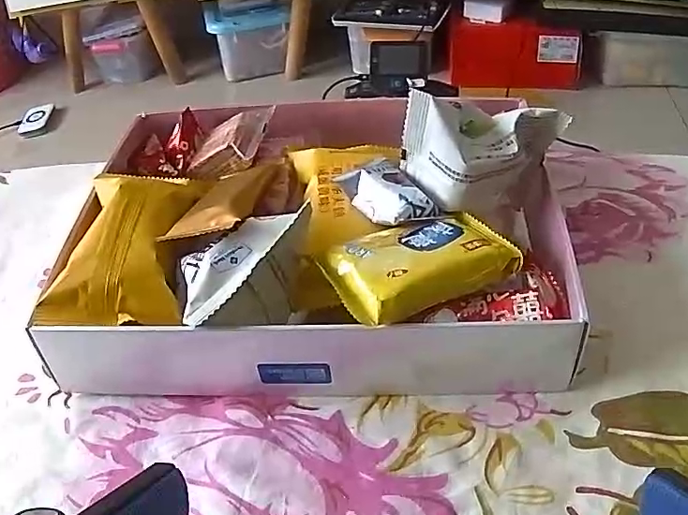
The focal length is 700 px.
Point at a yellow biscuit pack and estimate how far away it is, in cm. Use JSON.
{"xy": [389, 275], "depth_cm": 29.2}
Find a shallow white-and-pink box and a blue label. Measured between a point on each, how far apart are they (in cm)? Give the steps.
Shallow white-and-pink box: at (483, 356), depth ≈ 29.8 cm
Blue label: at (275, 373), depth ≈ 30.2 cm
Difference across the image ≈ 9.1 cm
Depth difference = 30.2 - 29.8 = 0.4 cm
Distance = √(difference across the image² + depth difference²) = √(9.1² + 0.4²) = 9.1 cm
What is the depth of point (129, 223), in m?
0.312
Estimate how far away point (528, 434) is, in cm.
30.3
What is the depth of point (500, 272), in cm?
31.5
